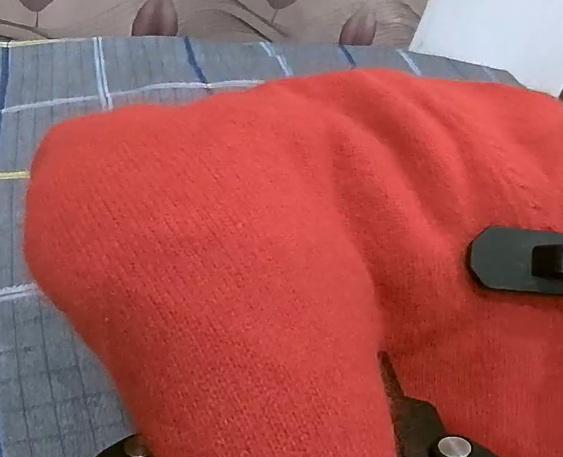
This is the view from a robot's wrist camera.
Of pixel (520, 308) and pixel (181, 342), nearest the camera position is pixel (181, 342).
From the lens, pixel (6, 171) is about 10.9 in away.
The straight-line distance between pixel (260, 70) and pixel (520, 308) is 16.4 in.
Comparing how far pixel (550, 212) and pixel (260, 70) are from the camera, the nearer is pixel (550, 212).
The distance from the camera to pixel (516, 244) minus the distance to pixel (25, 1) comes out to -10.4 in.
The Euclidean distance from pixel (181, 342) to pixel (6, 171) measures 10.9 in.
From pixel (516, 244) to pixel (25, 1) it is 19.8 in.
